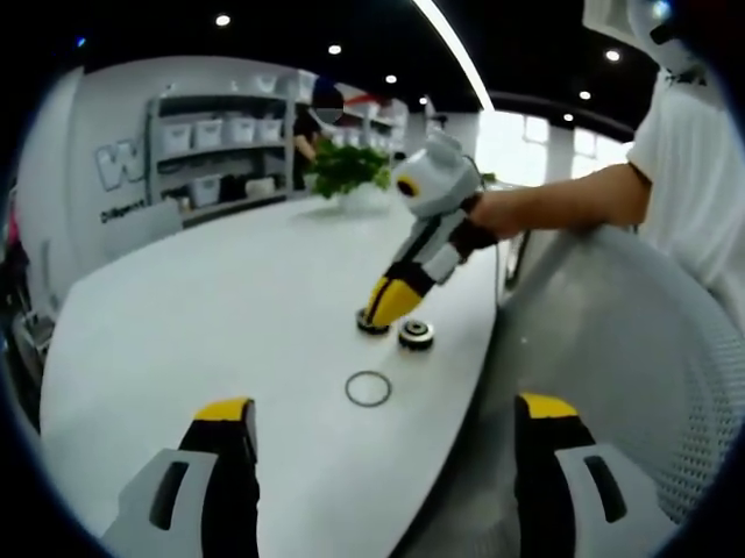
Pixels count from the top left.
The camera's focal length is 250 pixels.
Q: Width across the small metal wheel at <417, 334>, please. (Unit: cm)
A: It's about 4.0 cm across.
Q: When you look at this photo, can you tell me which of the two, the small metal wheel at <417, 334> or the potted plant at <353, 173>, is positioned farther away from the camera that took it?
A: the potted plant
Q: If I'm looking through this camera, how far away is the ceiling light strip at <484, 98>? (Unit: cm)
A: Roughly 322.9 cm from the viewpoint.
